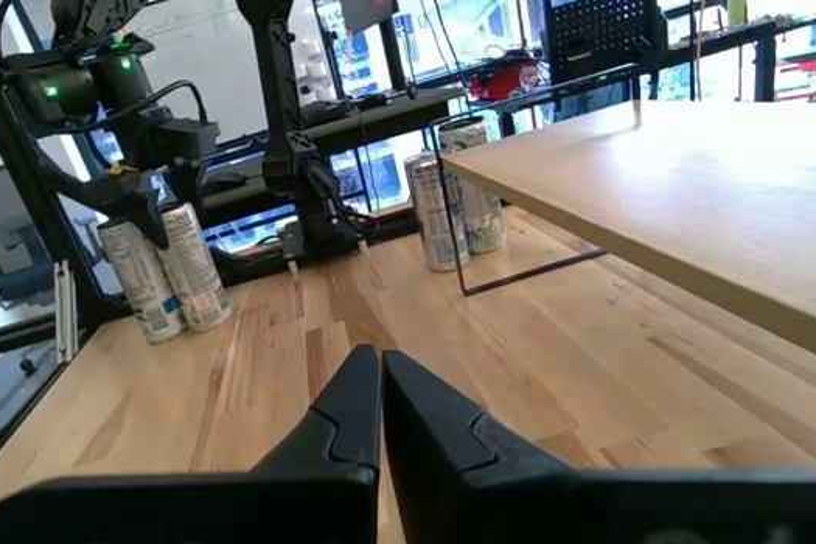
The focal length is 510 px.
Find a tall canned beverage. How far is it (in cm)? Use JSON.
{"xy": [462, 132], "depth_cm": 56.3}
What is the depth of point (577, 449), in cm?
30.8
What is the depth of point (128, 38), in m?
0.531
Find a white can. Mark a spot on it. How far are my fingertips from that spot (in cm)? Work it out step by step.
Where the fingertips would meet: at (391, 365), depth: about 10.9 cm
White can: at (185, 258), depth: about 60.1 cm
Forward = object depth - fingertip depth = 60.1 - 10.9 = 49.2 cm
Right of the fingertips: about -19.8 cm
Down from the fingertips: about -4.3 cm
Straight-line distance = sqrt(forward^2 + right^2 + down^2) = sqrt(49.2^2 + (-19.8)^2 + (-4.3)^2) = 53.2 cm
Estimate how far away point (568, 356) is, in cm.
39.2
